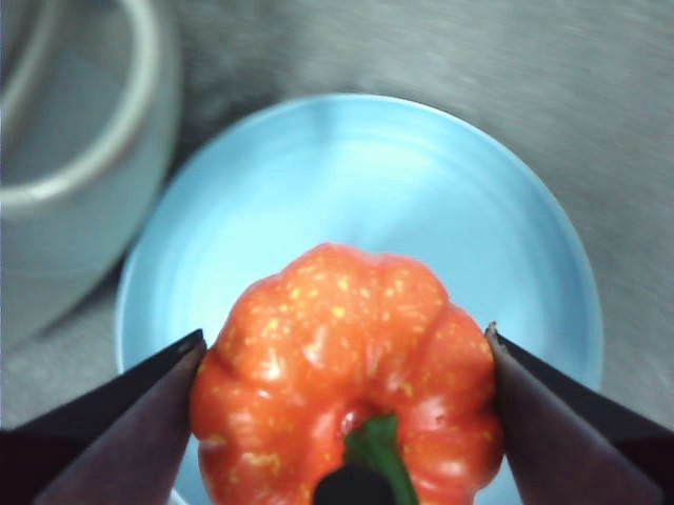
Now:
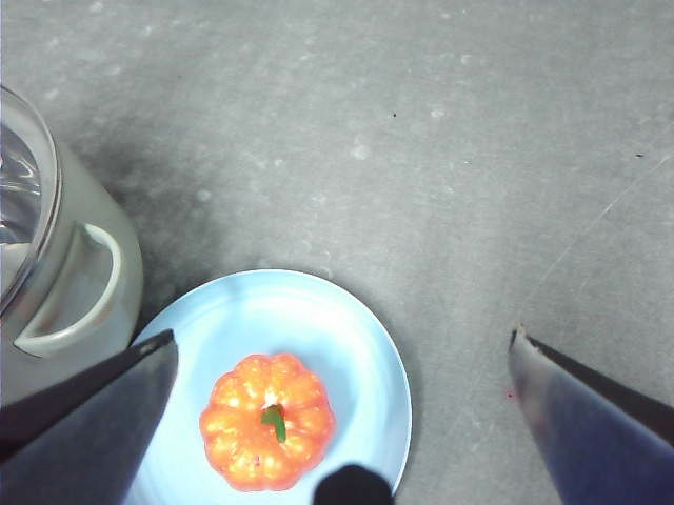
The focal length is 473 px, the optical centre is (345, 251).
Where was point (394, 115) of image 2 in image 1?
out of view
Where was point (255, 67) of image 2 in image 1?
out of view
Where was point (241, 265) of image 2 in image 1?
[332, 81]
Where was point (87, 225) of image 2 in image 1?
out of view
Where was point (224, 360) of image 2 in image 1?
[300, 228]
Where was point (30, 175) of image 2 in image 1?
out of view
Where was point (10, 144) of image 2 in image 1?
out of view
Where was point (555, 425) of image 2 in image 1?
on the gripper
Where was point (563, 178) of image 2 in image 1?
out of view
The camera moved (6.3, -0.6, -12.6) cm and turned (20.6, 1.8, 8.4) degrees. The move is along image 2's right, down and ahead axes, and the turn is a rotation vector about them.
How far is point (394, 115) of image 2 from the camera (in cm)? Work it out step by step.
In image 1: out of view, so can't triangulate
Depth by eye ≈ 45.6 cm
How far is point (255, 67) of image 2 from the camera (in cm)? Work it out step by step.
In image 1: out of view, so can't triangulate
Depth by eye ≈ 48.9 cm
